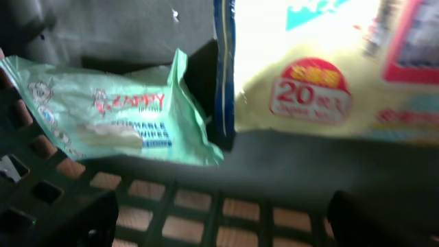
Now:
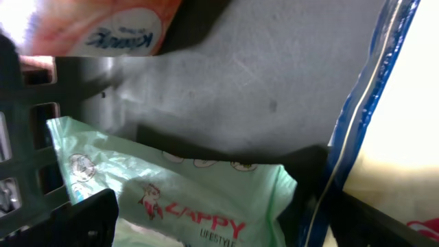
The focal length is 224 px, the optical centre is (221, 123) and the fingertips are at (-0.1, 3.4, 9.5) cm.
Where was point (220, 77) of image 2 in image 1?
[134, 2]
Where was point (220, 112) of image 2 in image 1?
[141, 31]
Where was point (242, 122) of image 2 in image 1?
[159, 35]
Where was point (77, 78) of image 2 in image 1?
[13, 24]
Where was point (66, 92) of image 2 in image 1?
[6, 37]
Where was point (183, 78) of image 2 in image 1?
[106, 8]
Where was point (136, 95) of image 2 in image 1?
[71, 31]
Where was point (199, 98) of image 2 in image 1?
[122, 23]
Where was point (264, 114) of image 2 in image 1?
[172, 24]
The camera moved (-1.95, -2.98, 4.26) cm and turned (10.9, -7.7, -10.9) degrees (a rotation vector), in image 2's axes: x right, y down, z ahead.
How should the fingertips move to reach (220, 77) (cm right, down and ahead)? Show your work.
In image 1: (134, 2)
Lens distortion: small, but the shift is too small to rely on once the turn is undone
Depth by eye ≈ 9.7 cm
Right of the camera = (x - centre x) * depth / focal length = (220 - 221) * 9.7 / 224 = 0.0 cm
Down from the camera = (y - centre y) * depth / focal length = (77 - 123) * 9.7 / 224 = -2.0 cm
From the fingertips = (right, down, depth) - fingertips = (0.0, -2.0, 9.7) - (-0.1, 3.4, 9.5) = (0.1, -5.4, 0.2) cm
Would closing now pinch that exact spot? no
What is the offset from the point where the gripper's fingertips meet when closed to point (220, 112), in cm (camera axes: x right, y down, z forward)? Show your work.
In image 1: (141, 31)
Lens distortion: small
With the camera's turn undone = (141, 31) rotated by (-10.9, 7.7, 10.9) degrees = (190, 70)
Disparity in y = 70 - 112 = -42 px
Pixels from centre = 70 - 123 = -53 px
Depth = (focal length * move down - pixels from centre * move ahead) / disparity = (224 * (-2.98) - (-53) * 4.26) / (-42) = (-667.52 - (-225.78)) / (-42) = -441.74 / (-42) = 10.5 cm
Right of the camera = (x - centre x) * depth / focal length = (220 - 221) * 10.5 / 224 = 0.0 cm
Down from the camera = (y - centre y) * depth / focal length = (112 - 123) * 10.5 / 224 = -0.5 cm
From the fingertips = (right, down, depth) - fingertips = (0.0, -0.5, 10.5) - (-0.1, 3.4, 9.5) = (0.1, -3.9, 1.0) cm
Would closing now pinch that exact spot? no
